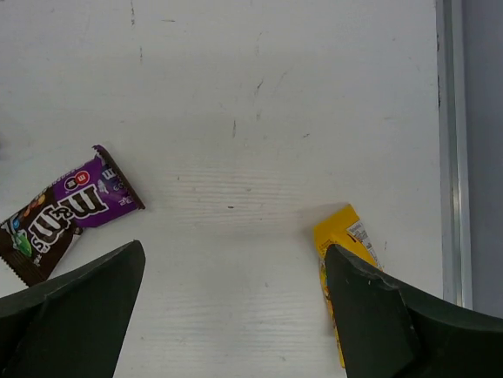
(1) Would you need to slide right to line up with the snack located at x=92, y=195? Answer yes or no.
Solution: No.
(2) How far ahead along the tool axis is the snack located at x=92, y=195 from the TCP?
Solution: 3.7 inches.
